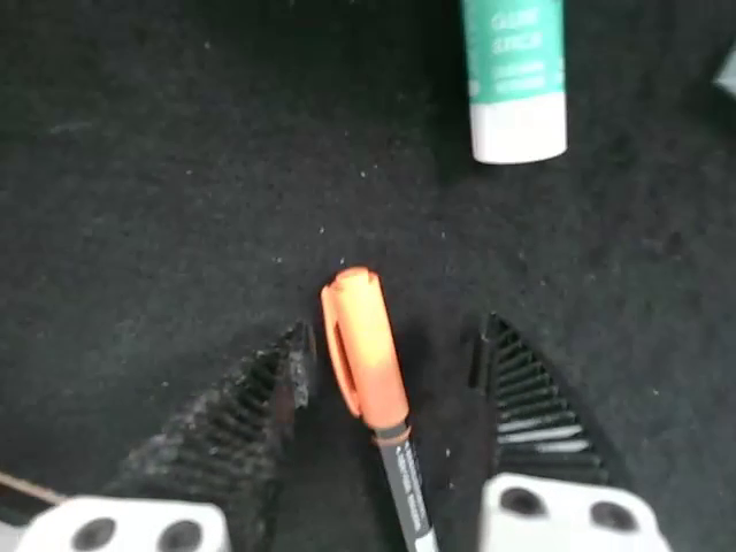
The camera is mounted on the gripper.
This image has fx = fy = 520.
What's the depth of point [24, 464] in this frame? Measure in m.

It's about 0.132 m away.

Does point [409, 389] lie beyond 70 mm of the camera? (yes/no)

yes

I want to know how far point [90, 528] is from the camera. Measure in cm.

Maybe 7.2 cm.

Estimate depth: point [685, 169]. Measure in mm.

Estimated at 145 mm.

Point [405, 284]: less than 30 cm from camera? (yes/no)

yes

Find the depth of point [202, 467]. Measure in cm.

About 8.8 cm from the camera.

